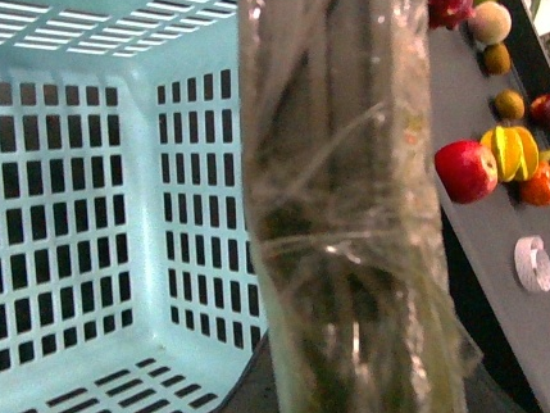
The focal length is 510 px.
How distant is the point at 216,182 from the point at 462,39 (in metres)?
0.853

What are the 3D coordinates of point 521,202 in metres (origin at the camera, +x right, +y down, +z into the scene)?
(0.506, -0.009, 1.028)

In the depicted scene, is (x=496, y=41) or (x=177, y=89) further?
(x=496, y=41)

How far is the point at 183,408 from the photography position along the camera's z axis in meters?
0.312

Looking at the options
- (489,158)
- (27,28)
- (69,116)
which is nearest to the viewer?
(27,28)

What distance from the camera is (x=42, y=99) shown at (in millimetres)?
319

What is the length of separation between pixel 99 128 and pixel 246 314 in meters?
0.159

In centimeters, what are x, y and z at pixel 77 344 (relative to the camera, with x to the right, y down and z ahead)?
(-12.9, 9.0, 34.5)

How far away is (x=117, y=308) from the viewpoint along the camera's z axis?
36.4 centimetres

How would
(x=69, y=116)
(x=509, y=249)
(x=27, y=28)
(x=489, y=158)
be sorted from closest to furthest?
(x=27, y=28), (x=69, y=116), (x=489, y=158), (x=509, y=249)

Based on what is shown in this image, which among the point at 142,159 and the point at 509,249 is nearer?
the point at 142,159

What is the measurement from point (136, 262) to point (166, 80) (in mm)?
131

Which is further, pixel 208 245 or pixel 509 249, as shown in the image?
pixel 509 249

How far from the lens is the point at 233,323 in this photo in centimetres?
34.3

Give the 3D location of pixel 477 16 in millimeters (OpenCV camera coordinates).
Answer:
(410, -385, 993)

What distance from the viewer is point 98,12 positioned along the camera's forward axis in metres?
0.247

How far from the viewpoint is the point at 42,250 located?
1.087 ft

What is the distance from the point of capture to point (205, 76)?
0.317 m

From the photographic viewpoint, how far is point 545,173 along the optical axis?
3.183ft

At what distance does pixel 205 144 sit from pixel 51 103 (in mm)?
99

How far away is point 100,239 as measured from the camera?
1.170 ft

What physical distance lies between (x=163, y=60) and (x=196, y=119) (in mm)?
43
